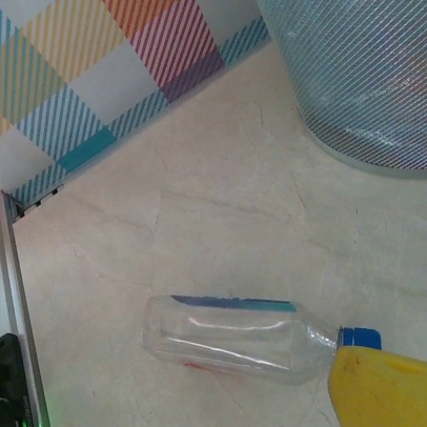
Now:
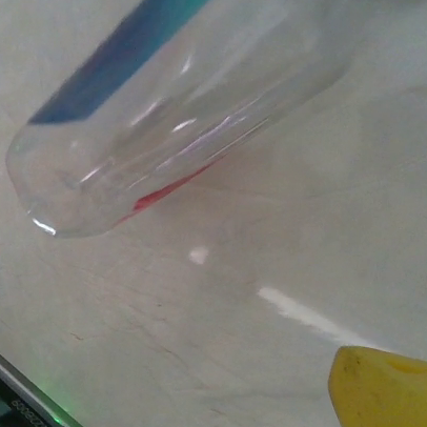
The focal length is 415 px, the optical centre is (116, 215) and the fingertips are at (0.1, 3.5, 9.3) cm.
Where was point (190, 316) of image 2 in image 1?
out of view
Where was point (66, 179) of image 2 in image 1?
[162, 323]
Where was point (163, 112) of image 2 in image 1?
[226, 337]
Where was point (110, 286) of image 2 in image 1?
[134, 383]
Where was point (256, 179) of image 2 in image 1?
[240, 395]
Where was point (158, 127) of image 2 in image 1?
[219, 342]
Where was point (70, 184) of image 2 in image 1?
[162, 327]
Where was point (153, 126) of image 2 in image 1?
[216, 339]
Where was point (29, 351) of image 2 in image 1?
[57, 378]
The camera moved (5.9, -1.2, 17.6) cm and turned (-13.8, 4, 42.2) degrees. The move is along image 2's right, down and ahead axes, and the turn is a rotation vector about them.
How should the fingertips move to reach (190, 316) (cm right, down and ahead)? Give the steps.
Same point in image 1: out of view, so can't triangulate
Depth ≈ 19.6 cm
Right of the camera = (x - centre x) × depth / focal length = (190 - 116) × 19.6 / 415 = 3.5 cm
Down from the camera = (y - centre y) × depth / focal length = (316 - 215) × 19.6 / 415 = 4.8 cm
From the fingertips = (right, down, depth) - fingertips = (3.5, 4.8, 19.6) - (0.1, 3.5, 9.3) = (3.4, 1.3, 10.3) cm
Is that point where the fingertips would close? no
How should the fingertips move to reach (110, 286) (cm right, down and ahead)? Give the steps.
Same point in image 1: (134, 383)
Lens distortion: small
Without the rotation = (134, 383) rotated by (13.8, -4, -42.2) degrees = (175, 241)
Shift in x = 175 - 110 = 65 px
Pixels from centre = 175 - 116 = 59 px
Depth = (focal length × move right - pixels from centre × move ahead) / shift = (415 × 5.9 - 59 × 17.6) / 65 = (2448.5 - 1038.4) / 65 = 1410.1 / 65 = 21.7 cm
Right of the camera = (x - centre x) × depth / focal length = (110 - 116) × 21.7 / 415 = -0.3 cm
Down from the camera = (y - centre y) × depth / focal length = (286 - 215) × 21.7 / 415 = 3.7 cm
From the fingertips = (right, down, depth) - fingertips = (-0.3, 3.7, 21.7) - (0.1, 3.5, 9.3) = (-0.4, 0.2, 12.4) cm
Is that point where the fingertips would close? no
